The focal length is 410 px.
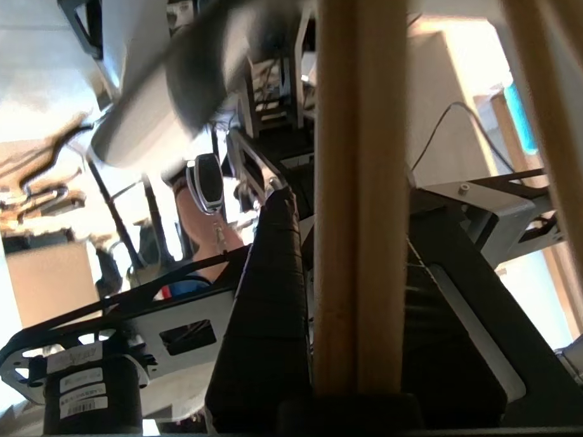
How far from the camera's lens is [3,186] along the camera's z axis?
5.343ft

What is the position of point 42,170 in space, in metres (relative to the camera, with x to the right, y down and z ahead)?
(-0.972, -0.186, 1.575)

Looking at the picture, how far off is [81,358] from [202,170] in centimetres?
21.0

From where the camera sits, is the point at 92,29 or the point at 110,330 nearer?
the point at 110,330

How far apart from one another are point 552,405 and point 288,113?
635mm

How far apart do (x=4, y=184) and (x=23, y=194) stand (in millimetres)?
169

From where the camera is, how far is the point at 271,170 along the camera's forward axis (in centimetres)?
54.6

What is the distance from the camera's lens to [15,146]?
1.32 m

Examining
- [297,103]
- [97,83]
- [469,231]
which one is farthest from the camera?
[97,83]

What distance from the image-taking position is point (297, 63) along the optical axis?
2.411 ft

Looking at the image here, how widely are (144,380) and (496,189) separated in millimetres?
447

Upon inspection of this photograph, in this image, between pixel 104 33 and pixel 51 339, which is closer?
pixel 51 339

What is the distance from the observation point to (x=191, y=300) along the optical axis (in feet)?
1.28

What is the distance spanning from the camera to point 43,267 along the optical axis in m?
2.30

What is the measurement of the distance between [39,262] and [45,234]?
227 millimetres

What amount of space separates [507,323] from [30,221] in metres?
2.40

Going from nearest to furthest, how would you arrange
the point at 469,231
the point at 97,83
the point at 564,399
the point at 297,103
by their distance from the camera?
the point at 564,399 → the point at 469,231 → the point at 297,103 → the point at 97,83

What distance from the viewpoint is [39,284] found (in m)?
2.27

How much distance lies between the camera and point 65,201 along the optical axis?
2.01 meters

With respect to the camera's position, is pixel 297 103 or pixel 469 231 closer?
pixel 469 231

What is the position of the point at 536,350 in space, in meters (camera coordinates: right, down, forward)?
(0.212, 0.114, 0.358)

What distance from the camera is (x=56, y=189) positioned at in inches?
71.59

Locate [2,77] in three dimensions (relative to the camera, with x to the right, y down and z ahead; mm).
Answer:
(-697, -341, 971)
